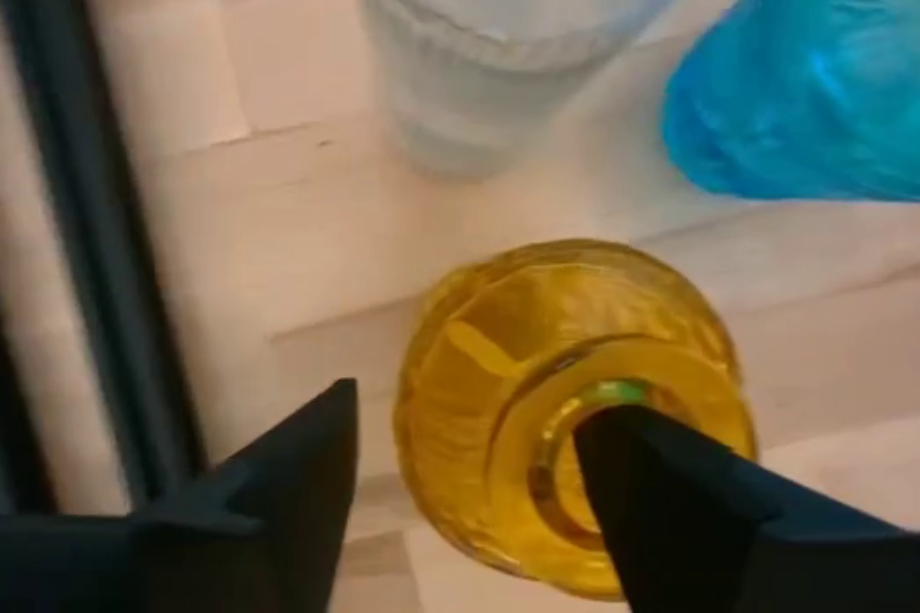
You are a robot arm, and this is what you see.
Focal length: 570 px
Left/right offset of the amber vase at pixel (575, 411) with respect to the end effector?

right by 1.7 cm

